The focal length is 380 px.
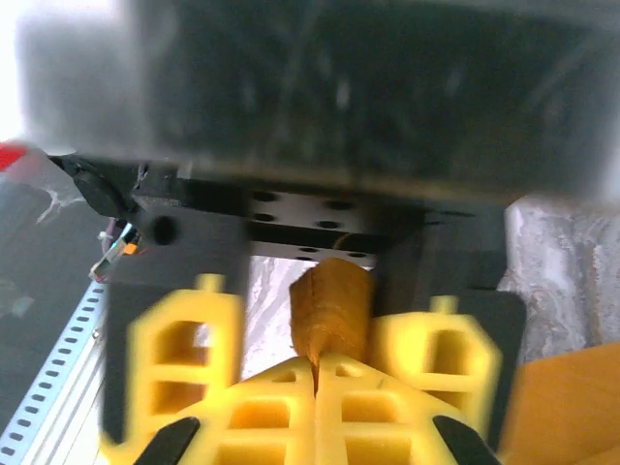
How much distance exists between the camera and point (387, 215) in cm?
8.6

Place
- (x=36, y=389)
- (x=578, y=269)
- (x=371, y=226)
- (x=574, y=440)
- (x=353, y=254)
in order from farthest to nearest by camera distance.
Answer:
(x=36, y=389) → (x=578, y=269) → (x=574, y=440) → (x=353, y=254) → (x=371, y=226)

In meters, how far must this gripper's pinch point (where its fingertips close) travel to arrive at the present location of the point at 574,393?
0.21

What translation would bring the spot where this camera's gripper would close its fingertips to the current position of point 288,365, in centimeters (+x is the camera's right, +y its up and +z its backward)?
(-0.6, 0.5, 0.8)

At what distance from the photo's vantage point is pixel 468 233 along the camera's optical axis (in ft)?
0.27

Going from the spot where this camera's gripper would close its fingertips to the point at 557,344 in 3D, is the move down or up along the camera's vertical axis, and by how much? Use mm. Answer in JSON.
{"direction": "down", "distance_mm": 37}

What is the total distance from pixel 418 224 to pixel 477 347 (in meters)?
0.03

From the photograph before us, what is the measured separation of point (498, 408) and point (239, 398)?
5.7cm

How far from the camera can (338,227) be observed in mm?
97

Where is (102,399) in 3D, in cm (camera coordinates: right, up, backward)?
(-4.2, -3.4, -7.5)

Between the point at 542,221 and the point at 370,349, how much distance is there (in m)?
0.26

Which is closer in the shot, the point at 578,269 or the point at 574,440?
the point at 574,440

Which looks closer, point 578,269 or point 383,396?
point 383,396

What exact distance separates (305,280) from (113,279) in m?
0.05

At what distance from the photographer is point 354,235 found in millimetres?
110

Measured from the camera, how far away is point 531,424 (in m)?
0.22

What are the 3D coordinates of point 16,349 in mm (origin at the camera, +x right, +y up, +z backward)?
(-311, -123, -395)

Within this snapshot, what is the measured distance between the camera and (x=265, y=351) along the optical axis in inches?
11.95

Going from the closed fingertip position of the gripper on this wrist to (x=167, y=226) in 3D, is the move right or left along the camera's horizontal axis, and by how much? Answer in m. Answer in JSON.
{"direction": "left", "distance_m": 0.032}

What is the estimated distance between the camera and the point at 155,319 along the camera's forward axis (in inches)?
2.94

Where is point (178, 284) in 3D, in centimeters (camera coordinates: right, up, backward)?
(-2.7, -1.0, -7.6)

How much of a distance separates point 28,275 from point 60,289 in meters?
0.07

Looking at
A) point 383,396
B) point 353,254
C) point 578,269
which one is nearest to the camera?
point 383,396

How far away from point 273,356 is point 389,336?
0.23 m

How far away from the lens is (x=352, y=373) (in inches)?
3.20

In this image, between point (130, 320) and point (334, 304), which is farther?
point (334, 304)

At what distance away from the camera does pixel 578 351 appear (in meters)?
0.23
